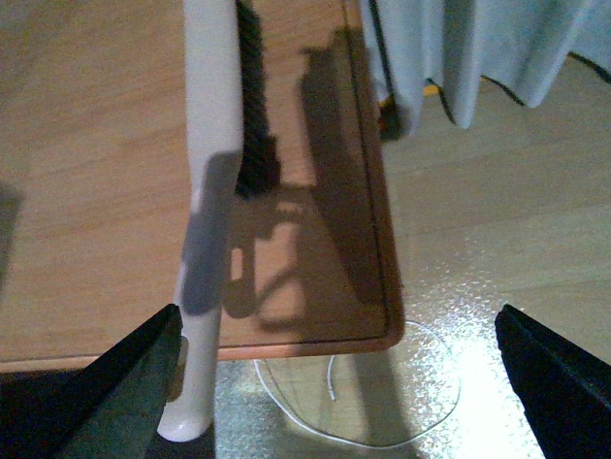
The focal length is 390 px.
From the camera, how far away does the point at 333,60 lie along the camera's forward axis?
29.4 cm

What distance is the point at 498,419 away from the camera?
647 mm

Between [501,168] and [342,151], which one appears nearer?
[342,151]

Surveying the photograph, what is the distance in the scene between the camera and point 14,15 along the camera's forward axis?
0.438 m

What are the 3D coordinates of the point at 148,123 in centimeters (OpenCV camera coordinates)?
(-13.8, -9.3, 33.9)

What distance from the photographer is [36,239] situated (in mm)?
353

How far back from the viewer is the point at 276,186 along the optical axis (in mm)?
286

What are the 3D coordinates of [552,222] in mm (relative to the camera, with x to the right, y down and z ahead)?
(444, -12, 690)

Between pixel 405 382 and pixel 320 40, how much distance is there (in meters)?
0.620

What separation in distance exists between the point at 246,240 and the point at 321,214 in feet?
0.194

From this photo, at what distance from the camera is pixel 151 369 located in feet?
0.275

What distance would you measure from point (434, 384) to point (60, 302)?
0.614 metres

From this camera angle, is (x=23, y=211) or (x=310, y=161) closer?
(x=310, y=161)

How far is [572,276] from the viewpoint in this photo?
0.661 meters

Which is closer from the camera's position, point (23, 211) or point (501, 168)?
point (23, 211)

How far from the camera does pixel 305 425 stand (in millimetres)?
761

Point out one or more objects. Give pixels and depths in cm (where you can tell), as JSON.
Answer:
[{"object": "brush", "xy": [211, 188], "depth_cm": 21.5}, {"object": "thin white cable", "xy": [333, 394]}]

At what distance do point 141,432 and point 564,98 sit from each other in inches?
34.65
